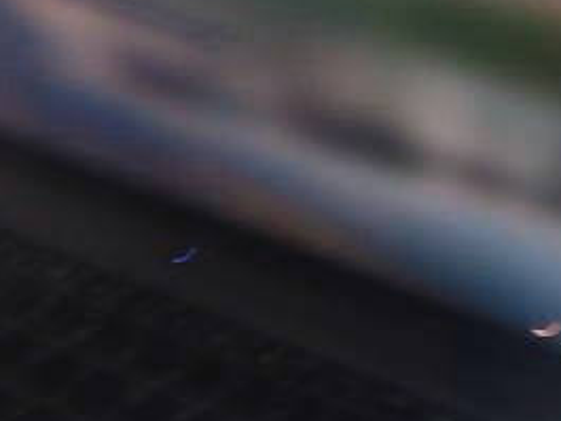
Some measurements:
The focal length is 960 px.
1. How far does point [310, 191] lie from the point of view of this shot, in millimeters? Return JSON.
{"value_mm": 305}
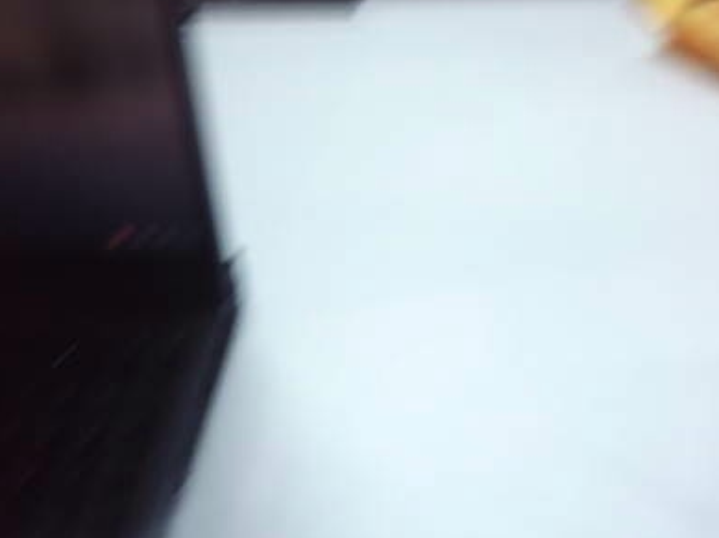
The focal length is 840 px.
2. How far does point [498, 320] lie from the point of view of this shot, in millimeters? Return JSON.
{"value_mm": 395}
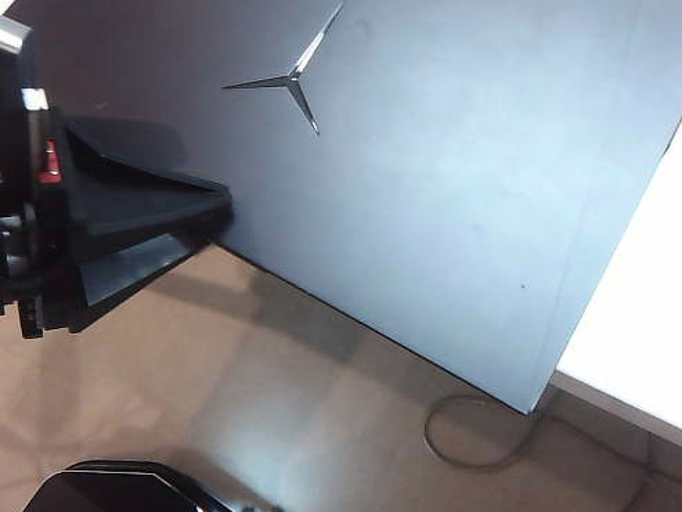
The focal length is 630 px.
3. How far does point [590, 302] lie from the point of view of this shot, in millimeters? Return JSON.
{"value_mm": 299}
